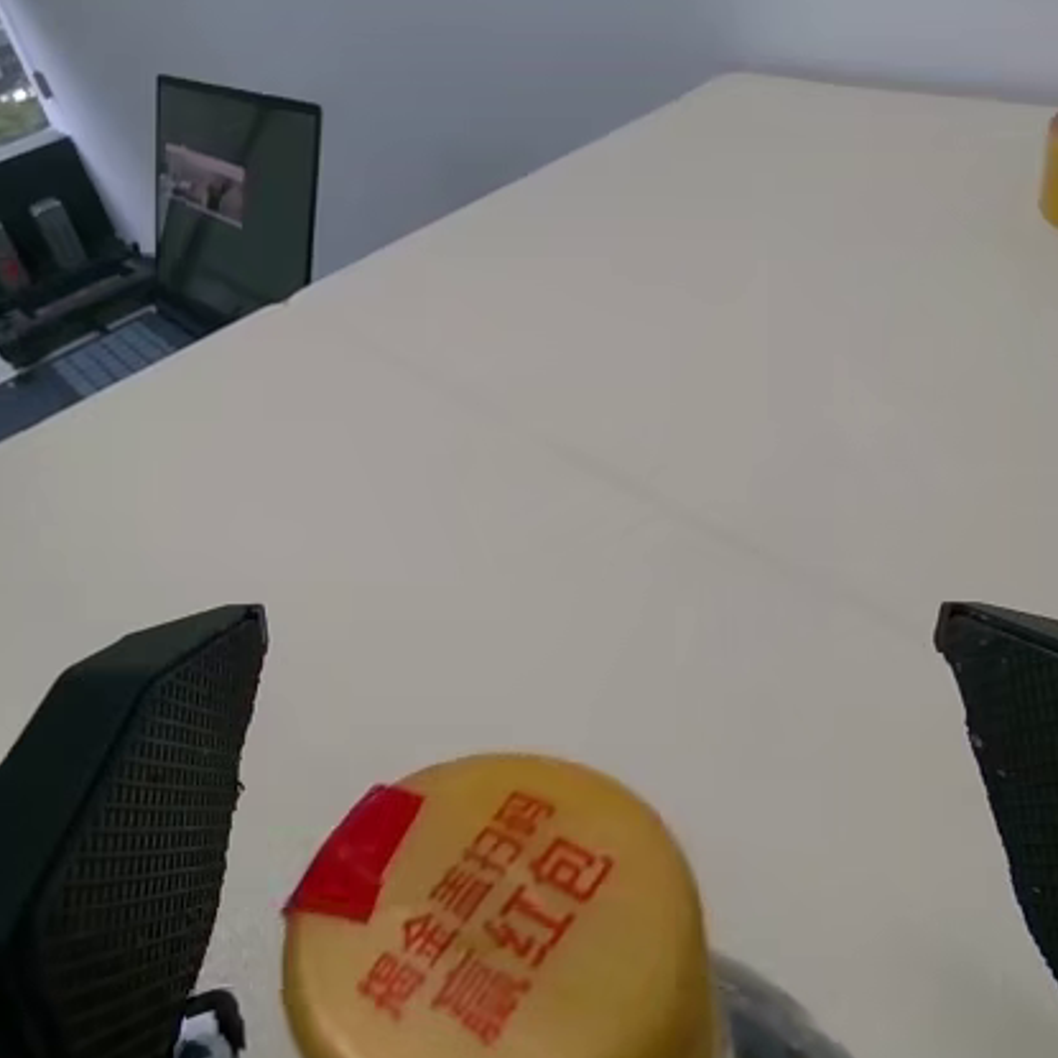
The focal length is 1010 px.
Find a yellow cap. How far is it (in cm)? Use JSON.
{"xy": [503, 959], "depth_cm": 7.5}
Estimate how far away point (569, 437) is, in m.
0.41
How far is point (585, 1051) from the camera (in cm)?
6.9
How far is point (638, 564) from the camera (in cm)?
34.0
